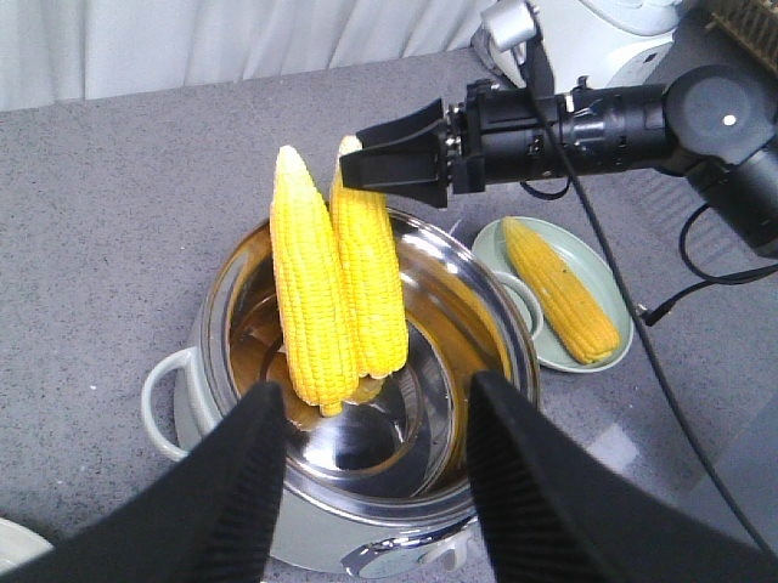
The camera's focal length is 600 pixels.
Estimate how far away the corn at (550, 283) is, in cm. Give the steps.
Physical size: about 18.3 cm
Endpoints: (503, 219), (605, 357)
Size in the image = sqrt((605 - 503)^2 + (357 - 219)^2) = 172 px
Distance from the camera = focal length * physical size / size in the image = 600 * 18.3 / 172 = 63.8 cm
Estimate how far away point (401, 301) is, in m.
0.461
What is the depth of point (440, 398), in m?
0.479
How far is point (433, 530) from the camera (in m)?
0.353
